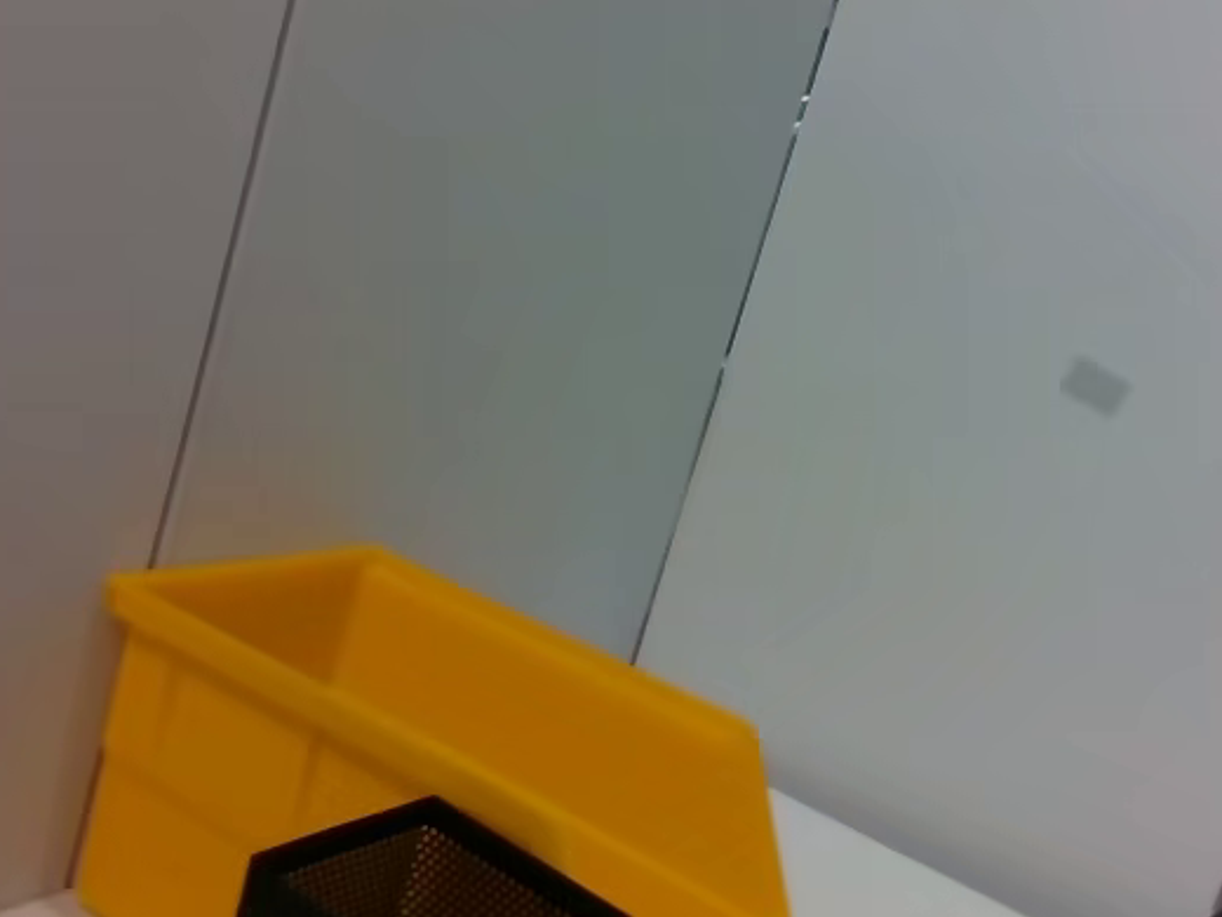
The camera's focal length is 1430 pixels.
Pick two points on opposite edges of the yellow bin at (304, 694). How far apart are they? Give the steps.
Actual span ≈ 22.4 cm
Opposite edges: (104, 757), (760, 757)
Span in pixels = 760 − 104 = 656 px
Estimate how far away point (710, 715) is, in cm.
51.4
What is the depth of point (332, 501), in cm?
57.0
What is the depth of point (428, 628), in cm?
56.9
